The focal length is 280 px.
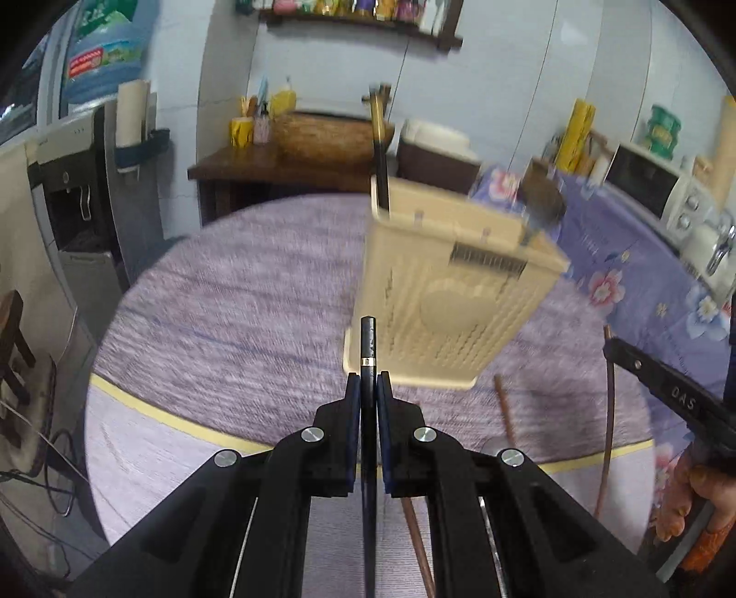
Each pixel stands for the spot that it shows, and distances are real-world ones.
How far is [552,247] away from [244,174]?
0.73m

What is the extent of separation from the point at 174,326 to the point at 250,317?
0.09m

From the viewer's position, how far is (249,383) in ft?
0.72

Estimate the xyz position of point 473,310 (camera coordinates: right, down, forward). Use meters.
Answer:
(0.073, 0.001, 0.186)

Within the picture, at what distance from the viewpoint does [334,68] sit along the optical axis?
77.8cm

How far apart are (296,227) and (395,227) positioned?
1.020ft

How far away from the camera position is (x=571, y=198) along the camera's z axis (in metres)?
0.80

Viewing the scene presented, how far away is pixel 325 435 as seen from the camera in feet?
0.25

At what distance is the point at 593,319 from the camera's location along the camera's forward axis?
408 mm

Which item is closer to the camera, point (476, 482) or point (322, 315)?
point (476, 482)

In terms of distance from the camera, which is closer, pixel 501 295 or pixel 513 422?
pixel 501 295

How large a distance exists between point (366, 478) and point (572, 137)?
1.31 meters

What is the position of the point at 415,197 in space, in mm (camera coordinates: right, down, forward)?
(36, -84, 200)

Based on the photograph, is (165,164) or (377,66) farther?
(377,66)

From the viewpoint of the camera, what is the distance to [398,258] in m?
0.16

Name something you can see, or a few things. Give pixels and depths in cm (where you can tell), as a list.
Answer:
- black chopstick [368,341]: 12.8 cm
- dark-handled utensil [381,152]: 17.4 cm
- cream perforated utensil basket [456,299]: 18.0 cm
- purple-grey woven cloth [258,295]: 29.7 cm
- water dispenser [78,203]
- wooden sideboard [258,166]: 65.1 cm

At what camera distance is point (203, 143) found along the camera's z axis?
64.4 cm

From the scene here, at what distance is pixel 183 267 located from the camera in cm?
30.2
